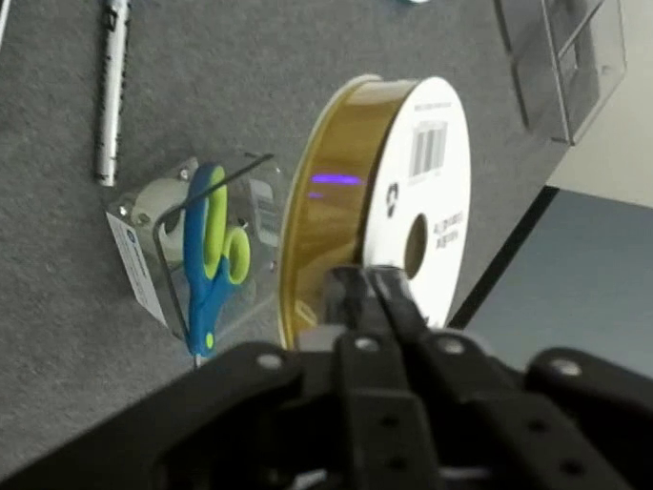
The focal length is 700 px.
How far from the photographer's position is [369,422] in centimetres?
9.8

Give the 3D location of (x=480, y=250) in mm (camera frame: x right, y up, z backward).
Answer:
(174, -6, -827)

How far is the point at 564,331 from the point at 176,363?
4.566ft

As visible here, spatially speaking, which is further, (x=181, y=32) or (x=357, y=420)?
(x=181, y=32)

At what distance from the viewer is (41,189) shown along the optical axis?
0.41m

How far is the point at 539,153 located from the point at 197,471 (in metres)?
0.83

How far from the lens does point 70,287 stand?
1.443ft

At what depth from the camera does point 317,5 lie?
0.54 m

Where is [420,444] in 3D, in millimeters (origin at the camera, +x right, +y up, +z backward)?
(12, -26, -95)

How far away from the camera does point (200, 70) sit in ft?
1.55

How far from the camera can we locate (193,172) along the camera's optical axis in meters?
0.48

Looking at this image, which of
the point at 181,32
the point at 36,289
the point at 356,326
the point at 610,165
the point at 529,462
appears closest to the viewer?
the point at 529,462

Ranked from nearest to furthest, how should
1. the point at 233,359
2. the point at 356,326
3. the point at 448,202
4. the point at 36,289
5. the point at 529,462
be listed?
1. the point at 529,462
2. the point at 233,359
3. the point at 356,326
4. the point at 448,202
5. the point at 36,289

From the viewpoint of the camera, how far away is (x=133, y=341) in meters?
0.49

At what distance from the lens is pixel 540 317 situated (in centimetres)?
178.2

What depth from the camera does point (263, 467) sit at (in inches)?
4.82

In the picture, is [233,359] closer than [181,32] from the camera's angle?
Yes

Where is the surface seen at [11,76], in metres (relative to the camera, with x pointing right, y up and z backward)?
(-0.177, 0.095, -0.376)

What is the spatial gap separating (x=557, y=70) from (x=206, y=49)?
431 mm

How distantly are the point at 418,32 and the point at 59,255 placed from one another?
14.97 inches

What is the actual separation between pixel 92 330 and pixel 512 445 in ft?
1.35

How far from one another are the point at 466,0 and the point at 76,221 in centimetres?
43.7

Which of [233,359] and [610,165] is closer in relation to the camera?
[233,359]
